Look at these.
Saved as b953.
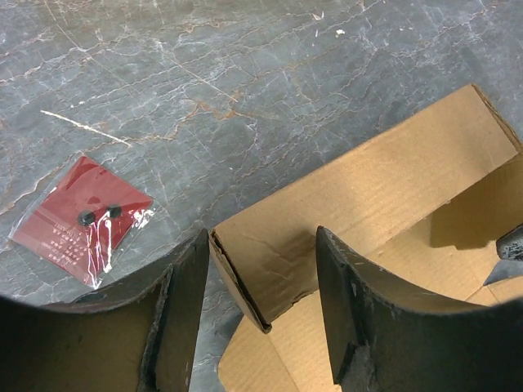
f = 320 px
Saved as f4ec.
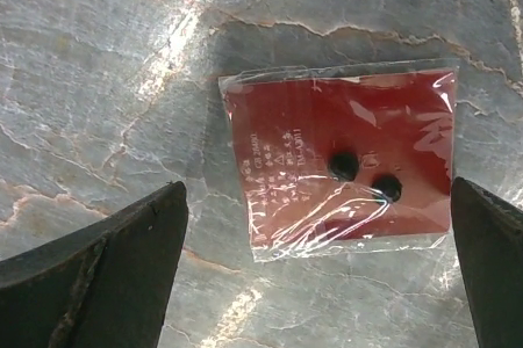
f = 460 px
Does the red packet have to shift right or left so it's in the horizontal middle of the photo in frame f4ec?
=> left
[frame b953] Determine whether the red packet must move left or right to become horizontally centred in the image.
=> right
